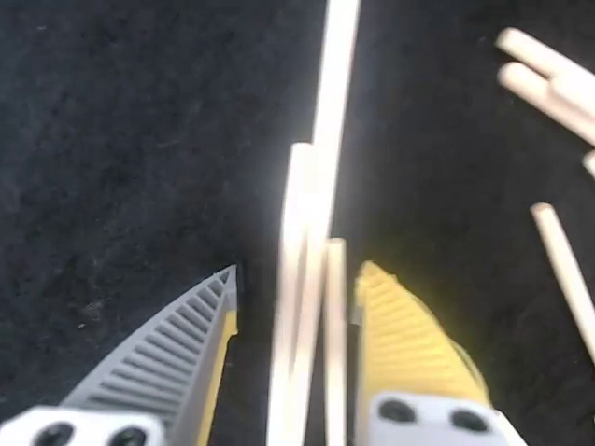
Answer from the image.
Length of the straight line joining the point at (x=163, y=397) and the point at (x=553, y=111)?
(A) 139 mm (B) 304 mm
A
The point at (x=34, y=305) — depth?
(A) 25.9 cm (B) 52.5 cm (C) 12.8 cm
C
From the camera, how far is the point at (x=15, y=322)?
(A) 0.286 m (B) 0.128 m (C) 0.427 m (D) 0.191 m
B
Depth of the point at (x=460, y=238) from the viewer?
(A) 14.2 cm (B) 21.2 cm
A
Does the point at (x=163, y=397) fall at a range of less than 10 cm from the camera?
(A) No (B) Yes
B
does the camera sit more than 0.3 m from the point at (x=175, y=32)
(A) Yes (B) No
B
